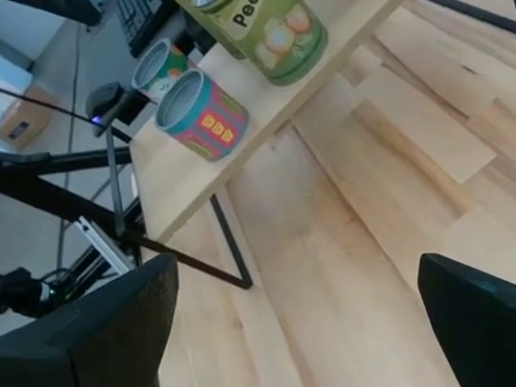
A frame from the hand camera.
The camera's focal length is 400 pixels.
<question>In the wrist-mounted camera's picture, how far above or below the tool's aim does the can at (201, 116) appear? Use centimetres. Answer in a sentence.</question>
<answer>According to the wrist camera, the can at (201, 116) sits relative to the claw's center line at 0.5 centimeters up.</answer>
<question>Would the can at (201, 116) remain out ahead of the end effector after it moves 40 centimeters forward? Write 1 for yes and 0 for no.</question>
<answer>0</answer>
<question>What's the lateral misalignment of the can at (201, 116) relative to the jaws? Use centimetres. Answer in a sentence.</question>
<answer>Measured left/right from the fingertips, the can at (201, 116) sits 6.6 centimeters to the left.</answer>
